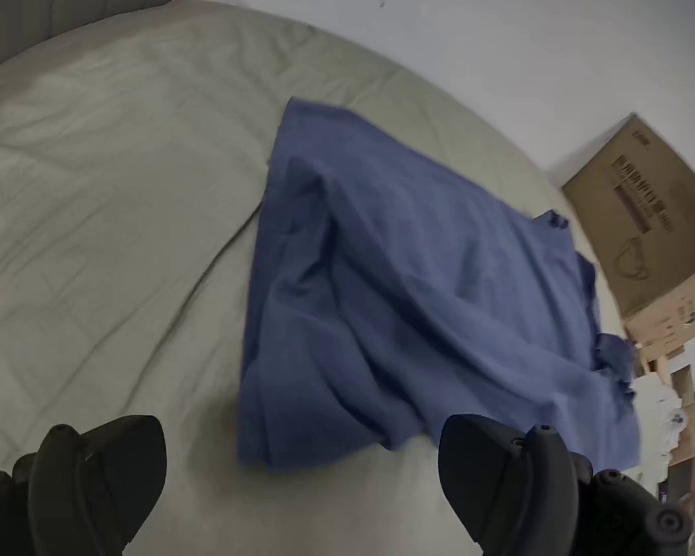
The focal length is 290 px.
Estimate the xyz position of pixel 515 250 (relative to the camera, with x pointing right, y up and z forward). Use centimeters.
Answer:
(19.9, 3.3, 30.9)

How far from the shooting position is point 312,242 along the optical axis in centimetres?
16.8

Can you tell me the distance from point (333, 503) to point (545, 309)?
0.974 ft

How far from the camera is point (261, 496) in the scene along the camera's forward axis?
97 mm

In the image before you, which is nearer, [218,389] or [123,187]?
[218,389]

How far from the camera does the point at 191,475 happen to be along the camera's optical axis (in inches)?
3.48

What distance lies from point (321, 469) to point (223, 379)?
0.063 metres

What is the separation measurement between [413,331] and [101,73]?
1.299 feet

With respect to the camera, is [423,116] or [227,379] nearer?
[227,379]

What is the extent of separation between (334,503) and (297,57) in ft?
1.775

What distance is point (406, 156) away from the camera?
12.13 inches

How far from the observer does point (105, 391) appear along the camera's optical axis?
8.7 centimetres

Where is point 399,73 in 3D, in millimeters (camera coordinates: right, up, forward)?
(147, 503, 603)

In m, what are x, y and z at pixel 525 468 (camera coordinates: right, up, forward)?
(0.044, -0.043, 0.051)

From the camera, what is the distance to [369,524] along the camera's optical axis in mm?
110

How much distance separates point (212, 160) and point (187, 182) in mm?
29

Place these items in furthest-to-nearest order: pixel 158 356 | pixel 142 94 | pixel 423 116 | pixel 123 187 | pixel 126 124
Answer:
pixel 423 116, pixel 142 94, pixel 126 124, pixel 123 187, pixel 158 356

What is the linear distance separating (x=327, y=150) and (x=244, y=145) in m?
0.074

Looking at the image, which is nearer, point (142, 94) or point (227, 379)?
point (227, 379)

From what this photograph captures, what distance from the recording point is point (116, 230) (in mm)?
124

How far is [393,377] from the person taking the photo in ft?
0.480

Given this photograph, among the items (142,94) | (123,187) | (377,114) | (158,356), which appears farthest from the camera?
(377,114)

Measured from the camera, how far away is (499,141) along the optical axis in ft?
2.305
